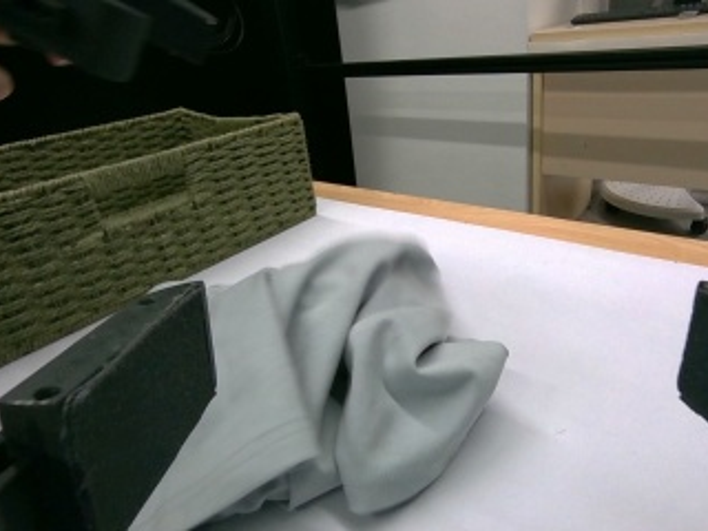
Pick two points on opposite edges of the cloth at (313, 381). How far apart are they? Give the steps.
Actual size: about 11.4 cm
Edges: (303, 265), (323, 492)
Size in pixels = sqrt((323 - 303)^2 + (492 - 265)^2) = 228 px
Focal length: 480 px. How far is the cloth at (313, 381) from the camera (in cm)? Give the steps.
Distance = focal length * actual size / size in pixels = 480 * 11.4 / 228 = 24.0 cm
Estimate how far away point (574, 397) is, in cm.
26.9
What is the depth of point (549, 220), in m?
0.539
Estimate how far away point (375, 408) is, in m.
0.218
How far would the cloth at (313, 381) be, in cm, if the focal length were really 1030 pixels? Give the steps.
Distance = focal length * actual size / size in pixels = 1030 * 11.4 / 228 = 51.5 cm
